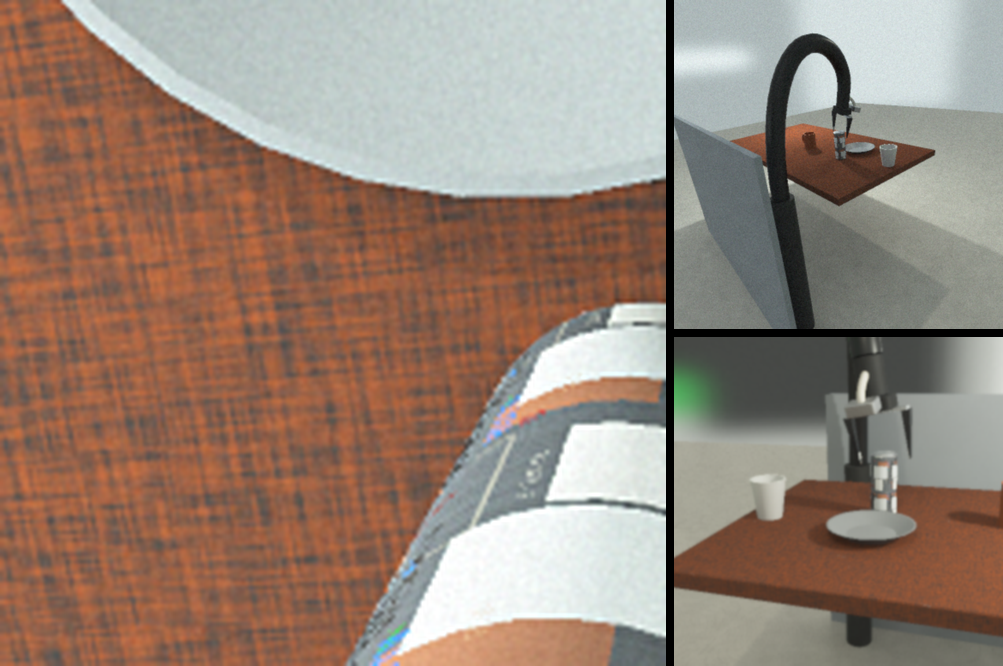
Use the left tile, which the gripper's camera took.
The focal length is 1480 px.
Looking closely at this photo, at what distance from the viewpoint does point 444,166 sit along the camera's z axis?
0.652 feet

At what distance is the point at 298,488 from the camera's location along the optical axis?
0.24 metres

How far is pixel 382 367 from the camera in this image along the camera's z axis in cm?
23.3

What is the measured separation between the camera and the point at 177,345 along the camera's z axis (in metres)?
0.24
